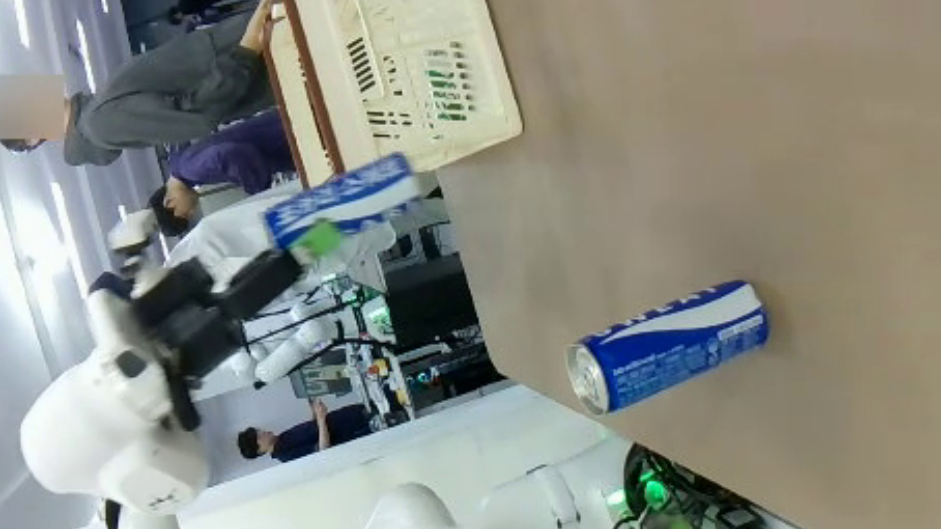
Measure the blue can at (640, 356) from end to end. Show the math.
True size ≈ 14.0 cm
Endpoints: (572, 386), (761, 305)
Apparent size = sqrt((761 - 572)^2 + (386 - 305)^2) = 206 px
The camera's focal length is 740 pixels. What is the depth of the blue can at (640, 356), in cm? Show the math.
Distance = focal length * true size / apparent size = 740 * 14.0 / 206 = 50.3 cm
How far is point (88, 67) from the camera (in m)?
5.408
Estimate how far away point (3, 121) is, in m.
1.650
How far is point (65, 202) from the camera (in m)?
4.549
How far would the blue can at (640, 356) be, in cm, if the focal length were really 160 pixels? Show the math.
Distance = focal length * true size / apparent size = 160 * 14.0 / 206 = 10.9 cm
